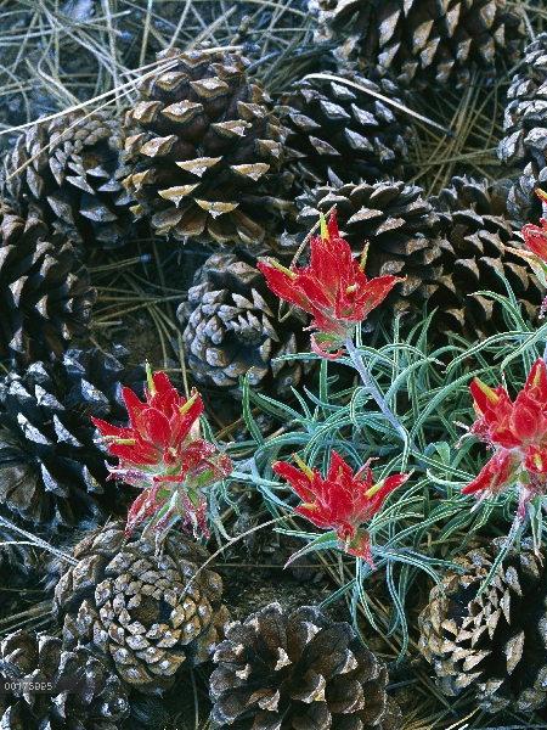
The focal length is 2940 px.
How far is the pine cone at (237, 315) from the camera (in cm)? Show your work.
Edge pixels: (232, 253), (232, 392)
Real size ~ 6.4 cm
Apparent size = 392 - 253 = 139 px
Distance = focal length * real size / apparent size = 2940 * 6.4 / 139 = 135.4 cm
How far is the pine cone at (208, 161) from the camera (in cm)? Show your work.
Edge pixels: (203, 50), (203, 242)
Real size ~ 8.9 cm
Apparent size = 242 - 50 = 192 px
Distance = focal length * real size / apparent size = 2940 * 8.9 / 192 = 136.3 cm
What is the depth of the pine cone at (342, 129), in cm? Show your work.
Edge pixels: (274, 114), (409, 115)
Real size ~ 6.4 cm
Apparent size = sqrt((409 - 274)**2 + (115 - 114)**2) = 135 px
Distance = focal length * real size / apparent size = 2940 * 6.4 / 135 = 139.4 cm
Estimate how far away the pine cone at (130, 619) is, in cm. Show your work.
Edge pixels: (75, 546), (223, 637)
Real size ~ 7.6 cm
Apparent size = sqrt((223 - 75)**2 + (637 - 546)**2) = 174 px
Distance = focal length * real size / apparent size = 2940 * 7.6 / 174 = 128.4 cm
